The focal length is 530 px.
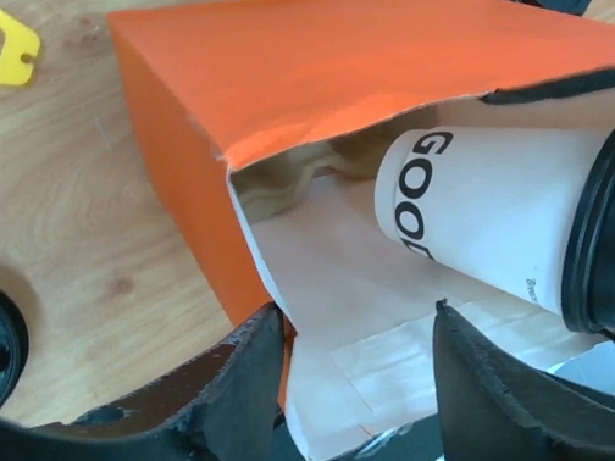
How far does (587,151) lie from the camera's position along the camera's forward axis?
0.620 feet

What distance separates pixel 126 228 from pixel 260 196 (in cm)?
9.4

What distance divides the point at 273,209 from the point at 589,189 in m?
0.234

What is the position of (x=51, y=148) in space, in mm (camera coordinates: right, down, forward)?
(-165, -53, 363)

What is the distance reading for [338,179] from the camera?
389 millimetres

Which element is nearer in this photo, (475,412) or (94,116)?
(475,412)

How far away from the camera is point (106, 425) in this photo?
0.068 meters

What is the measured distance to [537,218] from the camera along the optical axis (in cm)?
19.3

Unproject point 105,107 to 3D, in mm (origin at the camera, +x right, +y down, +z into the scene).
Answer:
(-135, -82, 374)

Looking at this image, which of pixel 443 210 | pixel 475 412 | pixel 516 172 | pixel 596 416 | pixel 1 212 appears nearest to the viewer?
pixel 596 416

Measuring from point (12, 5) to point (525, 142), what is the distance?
1.077 feet

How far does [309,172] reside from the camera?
382mm

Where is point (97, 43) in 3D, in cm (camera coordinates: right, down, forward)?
(-13.9, -12.5, 37.2)

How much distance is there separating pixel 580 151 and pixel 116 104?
30.2 centimetres

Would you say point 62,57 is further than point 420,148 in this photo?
Yes

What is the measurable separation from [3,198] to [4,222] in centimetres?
1.5

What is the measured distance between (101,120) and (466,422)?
340 mm

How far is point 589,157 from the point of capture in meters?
0.186

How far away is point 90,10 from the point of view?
37.1 cm

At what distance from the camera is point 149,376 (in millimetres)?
382

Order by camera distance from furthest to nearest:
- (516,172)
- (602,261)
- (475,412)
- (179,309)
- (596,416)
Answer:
(179,309) → (516,172) → (602,261) → (475,412) → (596,416)

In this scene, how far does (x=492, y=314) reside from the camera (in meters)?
0.251

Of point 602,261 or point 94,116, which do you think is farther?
point 94,116
